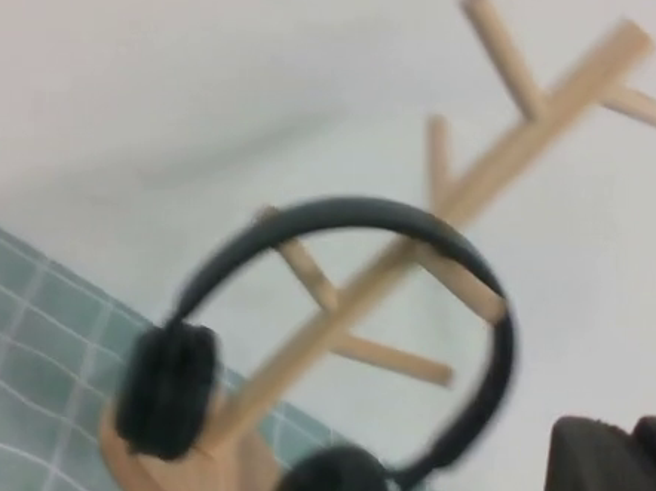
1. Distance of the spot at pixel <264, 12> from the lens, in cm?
53.3 cm
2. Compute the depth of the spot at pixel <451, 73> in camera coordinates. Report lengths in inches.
21.9 in
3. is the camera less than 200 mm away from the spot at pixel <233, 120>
no
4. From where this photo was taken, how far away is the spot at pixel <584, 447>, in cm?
10.6 cm
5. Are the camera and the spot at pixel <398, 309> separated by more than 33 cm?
yes
